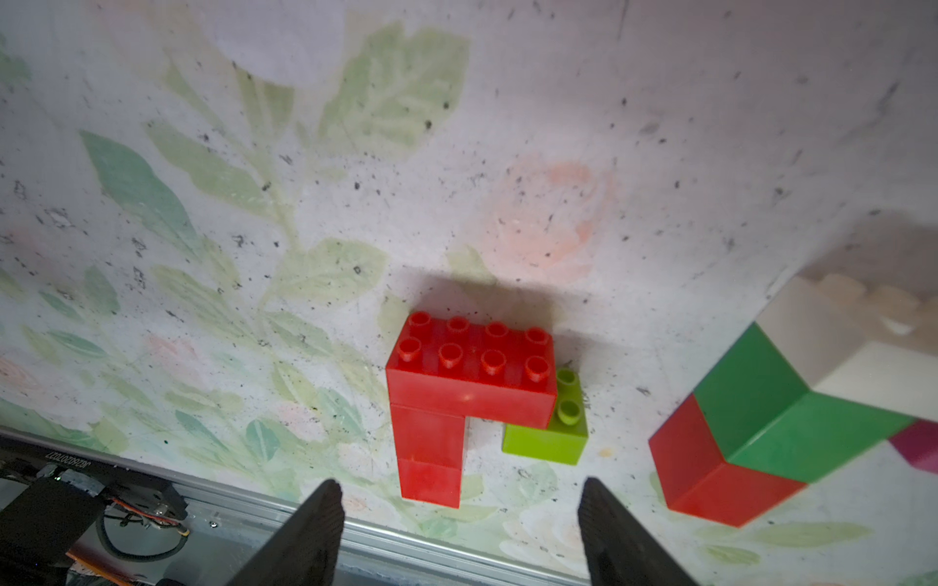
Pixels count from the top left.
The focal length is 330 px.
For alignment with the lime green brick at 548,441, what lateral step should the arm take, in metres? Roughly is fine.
right 0.03

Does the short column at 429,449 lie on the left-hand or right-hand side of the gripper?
left

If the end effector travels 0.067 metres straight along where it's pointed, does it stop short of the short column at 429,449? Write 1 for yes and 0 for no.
0

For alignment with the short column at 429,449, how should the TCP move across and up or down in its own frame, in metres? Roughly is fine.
left 0.01, down 0.03

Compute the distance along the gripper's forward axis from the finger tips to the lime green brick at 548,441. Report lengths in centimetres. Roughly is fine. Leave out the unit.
3

